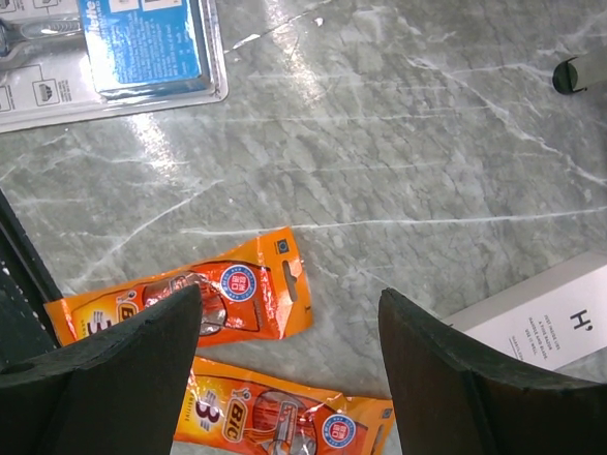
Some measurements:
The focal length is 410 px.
Decreasing the gripper's distance from the orange packet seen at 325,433 requires a lateral move to the right.
Moving the box seen at 564,314 over to the orange packet requires a horizontal shift in the frame to the left.
Sliding the box seen at 564,314 over to the orange packet would move it in the image in this vertical direction: down.
